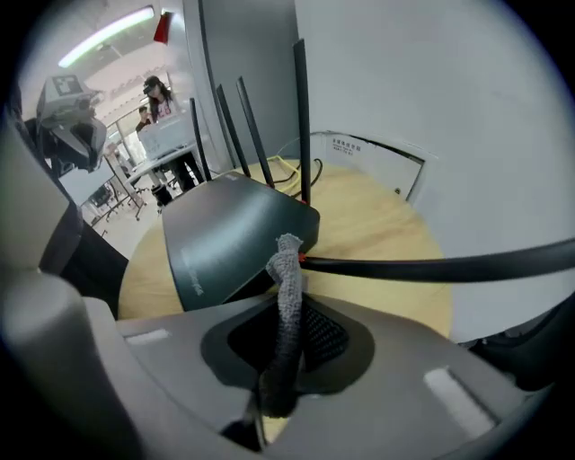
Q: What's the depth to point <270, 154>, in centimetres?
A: About 56.2 cm.
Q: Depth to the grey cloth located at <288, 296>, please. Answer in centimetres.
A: About 9.2 cm.
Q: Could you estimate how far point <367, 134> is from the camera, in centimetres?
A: About 27.6 cm.
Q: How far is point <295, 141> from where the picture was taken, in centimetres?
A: About 62.0 cm.
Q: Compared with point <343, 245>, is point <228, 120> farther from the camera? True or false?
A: True.
